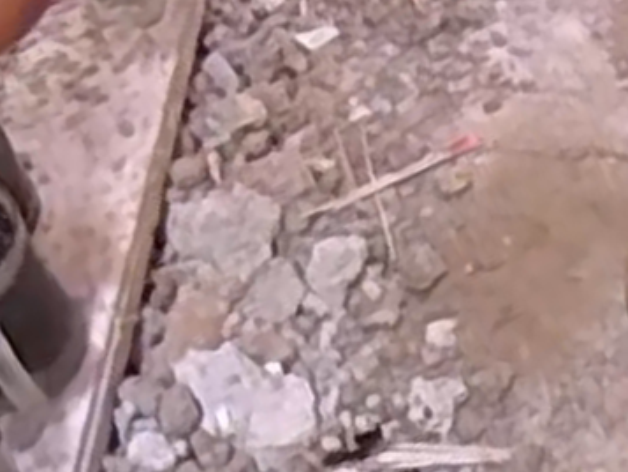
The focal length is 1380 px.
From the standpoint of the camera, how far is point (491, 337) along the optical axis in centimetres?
66.0

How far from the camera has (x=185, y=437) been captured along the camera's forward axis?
0.624 meters

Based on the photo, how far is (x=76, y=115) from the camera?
2.336ft

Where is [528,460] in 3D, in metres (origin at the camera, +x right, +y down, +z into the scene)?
(0.099, 0.103, 0.630)

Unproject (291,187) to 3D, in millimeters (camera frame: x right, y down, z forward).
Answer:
(-12, -25, 705)

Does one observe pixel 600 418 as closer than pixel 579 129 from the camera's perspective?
Yes

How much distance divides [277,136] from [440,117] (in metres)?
0.087

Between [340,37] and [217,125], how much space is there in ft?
0.303

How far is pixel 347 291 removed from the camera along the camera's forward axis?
0.674 metres

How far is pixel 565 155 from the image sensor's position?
707 mm

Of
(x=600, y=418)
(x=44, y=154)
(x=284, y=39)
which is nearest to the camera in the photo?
(x=600, y=418)

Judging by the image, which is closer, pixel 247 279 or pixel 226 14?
pixel 247 279

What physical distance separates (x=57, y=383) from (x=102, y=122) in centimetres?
15.2

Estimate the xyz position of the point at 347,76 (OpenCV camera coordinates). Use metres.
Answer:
(0.018, -0.086, 0.749)

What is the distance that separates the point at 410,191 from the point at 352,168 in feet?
0.112

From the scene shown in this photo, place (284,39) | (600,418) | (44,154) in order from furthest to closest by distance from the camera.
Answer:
(284,39) > (44,154) > (600,418)

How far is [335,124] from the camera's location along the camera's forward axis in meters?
0.732

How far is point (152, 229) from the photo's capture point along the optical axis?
2.233ft

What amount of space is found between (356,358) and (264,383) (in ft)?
0.175

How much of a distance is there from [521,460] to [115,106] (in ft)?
0.888

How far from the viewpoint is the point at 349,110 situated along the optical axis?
0.736 meters

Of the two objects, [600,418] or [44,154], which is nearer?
[600,418]

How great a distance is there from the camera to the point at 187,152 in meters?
0.726
